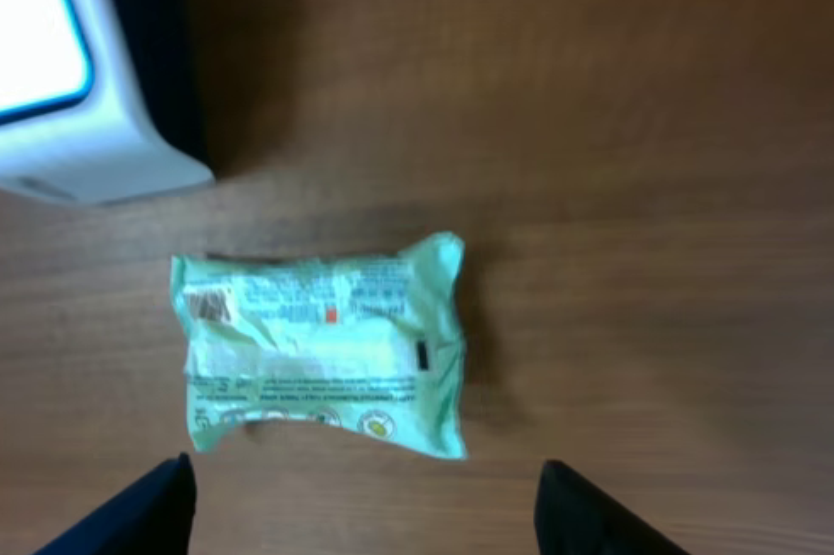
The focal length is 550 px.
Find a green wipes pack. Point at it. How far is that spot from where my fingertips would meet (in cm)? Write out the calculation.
Where the fingertips would meet: pixel (363, 486), depth ≈ 9.5 cm
Green wipes pack: pixel (326, 341), depth ≈ 20.2 cm
Forward = object depth - fingertip depth = 20.2 - 9.5 = 10.7 cm
Right of the fingertips ≈ -1.4 cm
Down from the fingertips ≈ -1.4 cm
Total distance = sqrt(forward^2 + right^2 + down^2) = sqrt(10.7^2 + (-1.4)^2 + (-1.4)^2) = 10.9 cm
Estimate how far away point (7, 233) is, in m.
0.283
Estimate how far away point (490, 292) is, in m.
0.216
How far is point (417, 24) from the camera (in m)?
0.214
